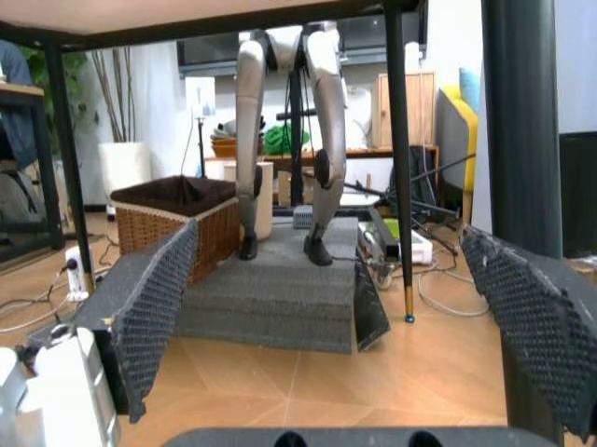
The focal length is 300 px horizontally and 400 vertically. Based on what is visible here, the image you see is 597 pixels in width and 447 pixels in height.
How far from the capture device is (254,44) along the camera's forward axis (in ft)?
3.299

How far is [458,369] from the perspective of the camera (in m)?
0.784

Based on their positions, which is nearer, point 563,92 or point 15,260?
point 563,92

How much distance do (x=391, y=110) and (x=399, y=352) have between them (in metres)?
0.524

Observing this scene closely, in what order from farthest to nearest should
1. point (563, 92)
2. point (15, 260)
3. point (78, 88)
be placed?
point (78, 88)
point (15, 260)
point (563, 92)

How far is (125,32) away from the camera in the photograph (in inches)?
39.31

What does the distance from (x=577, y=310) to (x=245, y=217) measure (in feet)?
3.598

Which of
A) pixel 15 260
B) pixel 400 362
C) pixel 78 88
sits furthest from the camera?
pixel 78 88

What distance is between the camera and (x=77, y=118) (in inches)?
111.09

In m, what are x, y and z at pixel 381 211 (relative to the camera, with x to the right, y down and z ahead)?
(0.603, -0.062, 2.097)

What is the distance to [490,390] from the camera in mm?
712

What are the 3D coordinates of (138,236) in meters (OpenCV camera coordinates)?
(-0.536, 0.032, 1.019)

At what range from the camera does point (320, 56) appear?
99.1cm

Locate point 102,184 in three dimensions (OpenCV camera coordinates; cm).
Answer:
(-189.1, -28.4, 291.3)

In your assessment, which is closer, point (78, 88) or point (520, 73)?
point (520, 73)

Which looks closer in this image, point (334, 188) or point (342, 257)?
point (334, 188)

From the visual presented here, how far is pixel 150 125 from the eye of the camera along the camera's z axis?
279.6 centimetres

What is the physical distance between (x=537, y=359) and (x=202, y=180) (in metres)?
1.393

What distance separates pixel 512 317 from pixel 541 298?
0.038 feet

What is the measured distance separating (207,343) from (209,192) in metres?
0.573

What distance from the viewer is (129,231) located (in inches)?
40.36

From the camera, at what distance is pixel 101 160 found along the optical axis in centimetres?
242.9

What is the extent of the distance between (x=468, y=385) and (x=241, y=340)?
24.79 inches
